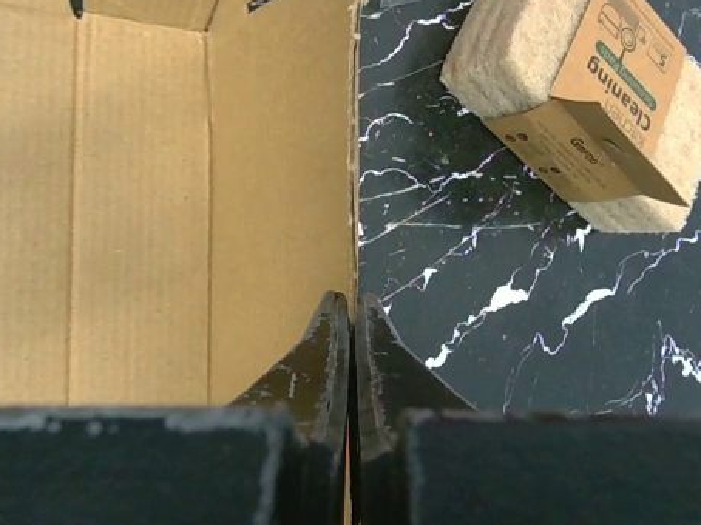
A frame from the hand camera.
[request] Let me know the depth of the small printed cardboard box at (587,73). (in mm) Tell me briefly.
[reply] It's roughly 287 millimeters from the lens.
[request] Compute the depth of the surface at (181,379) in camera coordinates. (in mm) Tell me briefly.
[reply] The depth is 222 millimeters.
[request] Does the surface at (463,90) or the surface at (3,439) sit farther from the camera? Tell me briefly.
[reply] Looks like the surface at (463,90).
